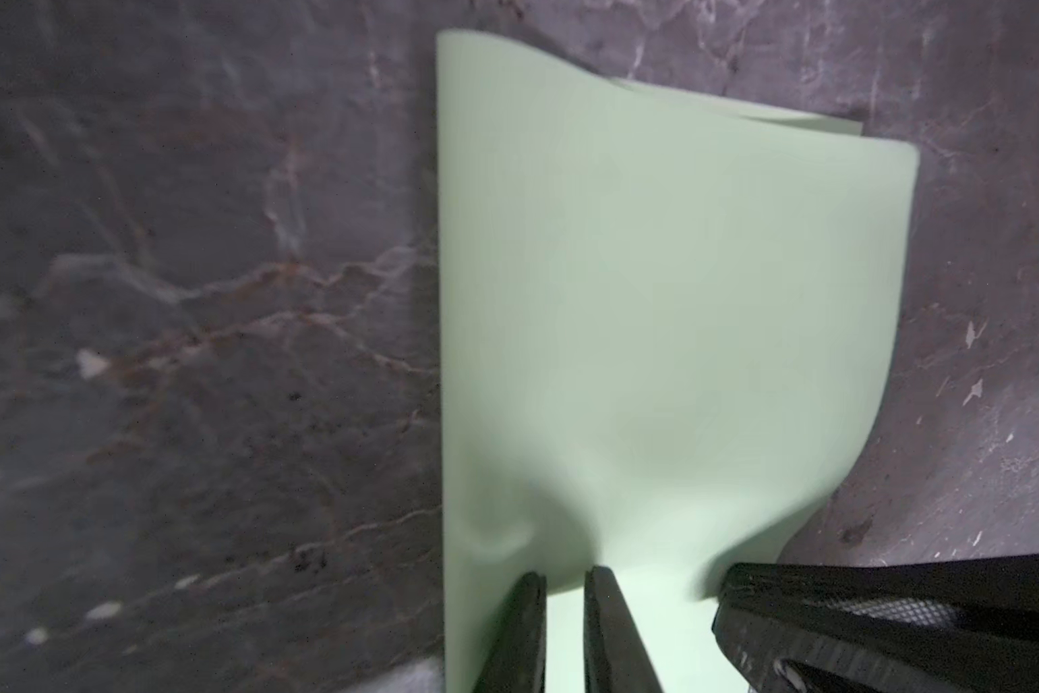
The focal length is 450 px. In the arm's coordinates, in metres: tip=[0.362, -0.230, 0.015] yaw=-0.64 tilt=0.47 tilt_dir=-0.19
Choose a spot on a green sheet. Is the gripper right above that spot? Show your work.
Green sheet: at (676, 238)
Spot straight below the gripper: (554, 593)
Offset right in the picture: about 0.025 m
Offset up in the picture: about 0.069 m
Picture right, in the arm's axes = (cos(yaw), sin(yaw)) = (cos(-0.64), sin(-0.64)) = (0.802, -0.597)
Picture up, in the arm's axes = (-sin(yaw), cos(yaw)) = (0.597, 0.802)
Move = offset right * picture right + offset up * picture up = 0.025 * (0.802, -0.597) + 0.069 * (0.597, 0.802) = (0.061, 0.040) m
New position = tip + move = (0.362, -0.230) + (0.061, 0.040) = (0.423, -0.190) m
Length of the move = sqrt(0.061^2 + 0.040^2) = 0.073 m
Lined up (within 0.02 m)? 0.073 >= 0.02, so no
